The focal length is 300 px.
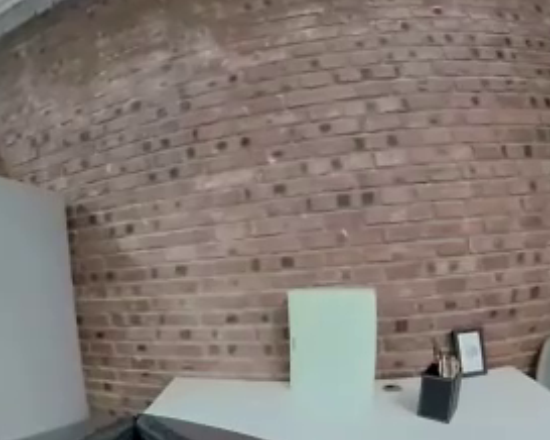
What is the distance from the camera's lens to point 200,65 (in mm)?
1081

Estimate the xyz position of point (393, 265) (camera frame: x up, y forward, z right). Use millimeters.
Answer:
(-137, 1043, 388)

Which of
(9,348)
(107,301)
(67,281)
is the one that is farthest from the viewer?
(107,301)

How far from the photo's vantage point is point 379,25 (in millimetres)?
1103

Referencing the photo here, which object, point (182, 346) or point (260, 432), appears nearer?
point (260, 432)

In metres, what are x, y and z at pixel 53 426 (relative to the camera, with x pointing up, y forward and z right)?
(-0.694, 0.685, -0.680)

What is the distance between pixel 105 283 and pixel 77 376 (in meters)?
0.389

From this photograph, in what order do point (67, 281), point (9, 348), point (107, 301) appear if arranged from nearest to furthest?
1. point (9, 348)
2. point (67, 281)
3. point (107, 301)

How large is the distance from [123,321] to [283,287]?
0.601 metres

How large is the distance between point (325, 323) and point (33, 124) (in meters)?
1.410

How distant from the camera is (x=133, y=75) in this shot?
1.077 metres

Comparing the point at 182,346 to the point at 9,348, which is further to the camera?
the point at 182,346

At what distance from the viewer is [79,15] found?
1106mm

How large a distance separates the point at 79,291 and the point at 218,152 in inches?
30.17

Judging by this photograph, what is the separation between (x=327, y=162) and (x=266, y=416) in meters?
0.790

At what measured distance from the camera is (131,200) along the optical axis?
1.041m

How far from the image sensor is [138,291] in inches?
40.02

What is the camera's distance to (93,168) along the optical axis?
41.26 inches

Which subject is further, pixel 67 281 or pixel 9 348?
pixel 67 281

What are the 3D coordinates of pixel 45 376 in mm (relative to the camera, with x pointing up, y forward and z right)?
(-502, 703, -698)

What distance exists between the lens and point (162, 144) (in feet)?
3.469

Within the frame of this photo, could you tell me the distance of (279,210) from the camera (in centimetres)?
104.6

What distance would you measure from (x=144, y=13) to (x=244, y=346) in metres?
1.363
